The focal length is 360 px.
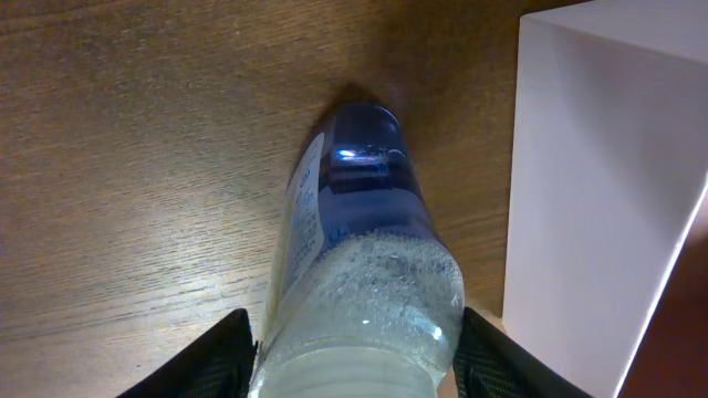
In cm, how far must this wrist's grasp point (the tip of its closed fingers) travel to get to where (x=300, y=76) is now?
10.5

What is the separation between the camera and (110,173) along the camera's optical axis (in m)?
0.174

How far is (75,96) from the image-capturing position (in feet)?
0.504

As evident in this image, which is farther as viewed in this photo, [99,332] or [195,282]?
[99,332]

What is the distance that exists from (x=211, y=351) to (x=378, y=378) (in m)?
0.036

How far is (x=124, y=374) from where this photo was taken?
265 mm

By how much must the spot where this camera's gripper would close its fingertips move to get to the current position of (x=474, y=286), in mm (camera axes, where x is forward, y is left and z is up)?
(126, -74, -20)

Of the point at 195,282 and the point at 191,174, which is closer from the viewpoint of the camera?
the point at 191,174

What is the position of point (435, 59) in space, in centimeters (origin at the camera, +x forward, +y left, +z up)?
(14.8, -3.3, 5.8)

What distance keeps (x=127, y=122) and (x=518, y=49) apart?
17.2 centimetres

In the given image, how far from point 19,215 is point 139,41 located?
123 mm

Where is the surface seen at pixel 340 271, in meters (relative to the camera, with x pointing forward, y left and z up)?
(0.079, 0.003, -0.016)

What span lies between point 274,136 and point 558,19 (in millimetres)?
121

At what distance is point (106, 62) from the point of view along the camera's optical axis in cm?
14.6

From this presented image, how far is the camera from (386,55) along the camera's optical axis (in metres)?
0.147

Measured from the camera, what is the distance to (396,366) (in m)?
0.081

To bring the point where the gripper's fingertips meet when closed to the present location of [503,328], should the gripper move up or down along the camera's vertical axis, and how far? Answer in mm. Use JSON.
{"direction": "down", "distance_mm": 53}

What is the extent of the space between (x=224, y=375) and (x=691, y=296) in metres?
0.287

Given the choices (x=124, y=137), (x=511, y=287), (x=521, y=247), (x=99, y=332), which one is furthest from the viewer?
(x=99, y=332)

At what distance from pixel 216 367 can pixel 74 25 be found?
0.147 metres

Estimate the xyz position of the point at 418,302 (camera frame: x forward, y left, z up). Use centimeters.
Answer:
(8.2, -1.4, -2.3)

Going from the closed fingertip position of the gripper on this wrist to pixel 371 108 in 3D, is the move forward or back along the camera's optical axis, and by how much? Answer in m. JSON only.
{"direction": "forward", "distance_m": 0.059}

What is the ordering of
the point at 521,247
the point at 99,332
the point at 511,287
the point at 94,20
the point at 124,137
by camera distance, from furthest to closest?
the point at 99,332
the point at 511,287
the point at 521,247
the point at 124,137
the point at 94,20

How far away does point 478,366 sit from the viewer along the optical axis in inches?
2.96

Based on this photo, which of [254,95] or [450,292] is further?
[254,95]

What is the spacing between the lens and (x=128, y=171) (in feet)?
0.570

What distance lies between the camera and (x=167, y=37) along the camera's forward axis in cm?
14.2
